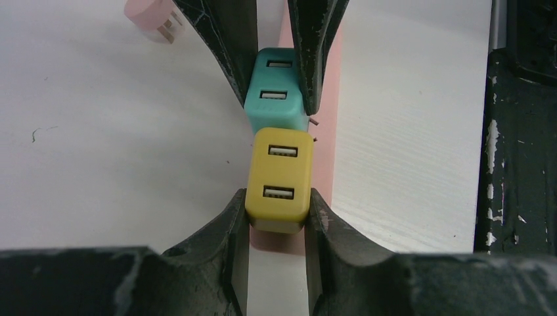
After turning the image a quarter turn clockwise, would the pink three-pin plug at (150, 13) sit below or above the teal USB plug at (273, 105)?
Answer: above
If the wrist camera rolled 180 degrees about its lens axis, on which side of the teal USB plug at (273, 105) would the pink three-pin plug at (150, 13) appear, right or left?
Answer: right
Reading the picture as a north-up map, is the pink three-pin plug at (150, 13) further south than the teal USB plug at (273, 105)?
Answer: no
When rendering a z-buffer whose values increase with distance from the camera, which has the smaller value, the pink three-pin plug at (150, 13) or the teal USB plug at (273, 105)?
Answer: the teal USB plug
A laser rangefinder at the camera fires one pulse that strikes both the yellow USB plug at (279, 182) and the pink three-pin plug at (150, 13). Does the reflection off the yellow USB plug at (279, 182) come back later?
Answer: no
